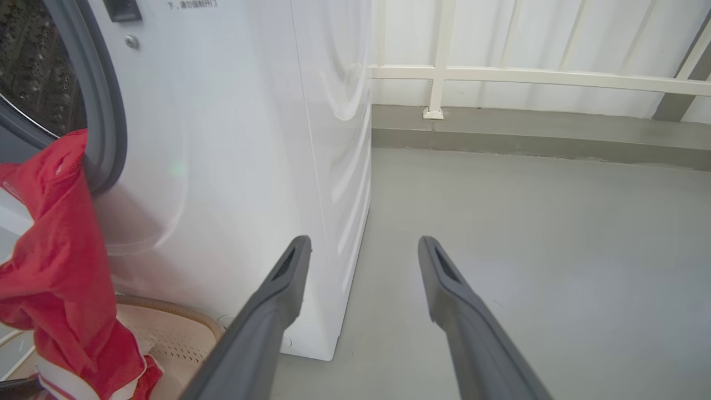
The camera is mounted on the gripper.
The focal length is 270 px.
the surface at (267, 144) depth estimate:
19.2 centimetres
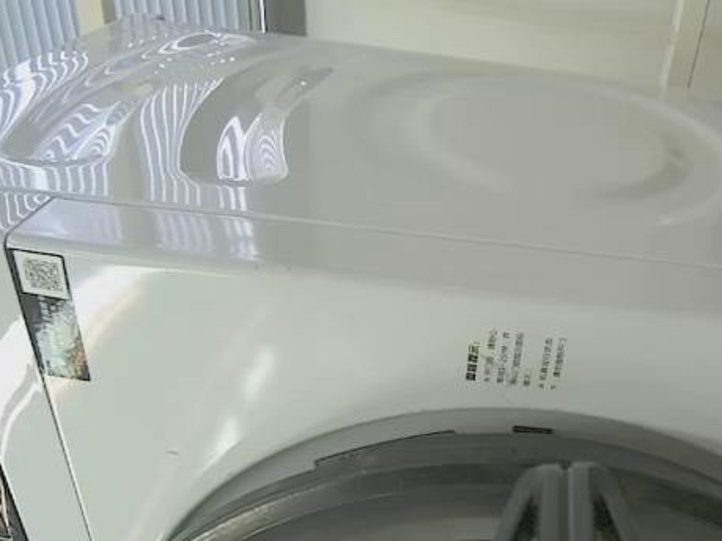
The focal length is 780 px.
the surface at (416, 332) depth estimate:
38.1 centimetres
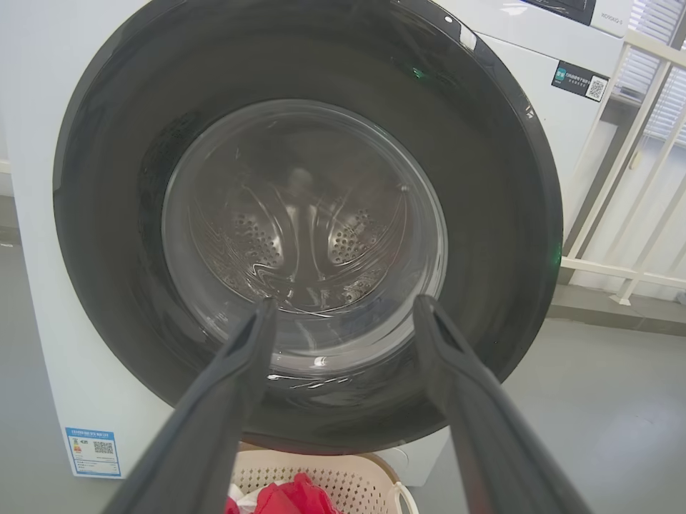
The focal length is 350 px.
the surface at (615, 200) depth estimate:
156.9 centimetres
